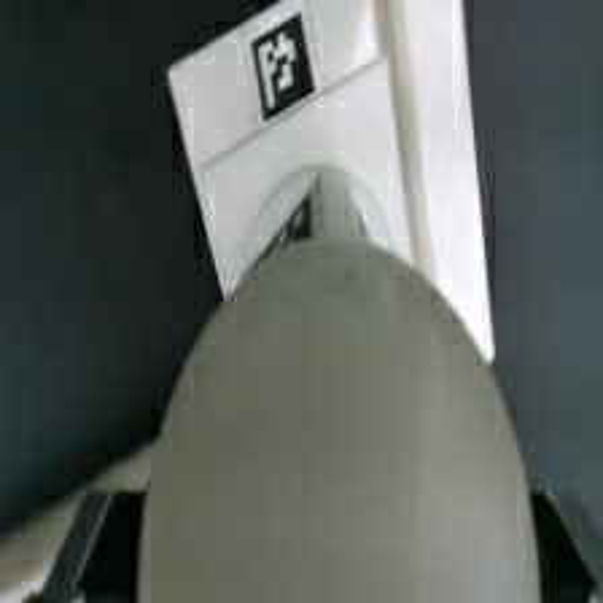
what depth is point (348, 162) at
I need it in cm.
12.5
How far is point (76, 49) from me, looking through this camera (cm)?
16.8
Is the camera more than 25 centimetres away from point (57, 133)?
no
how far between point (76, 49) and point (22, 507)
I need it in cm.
12.7
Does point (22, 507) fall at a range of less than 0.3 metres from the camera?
yes
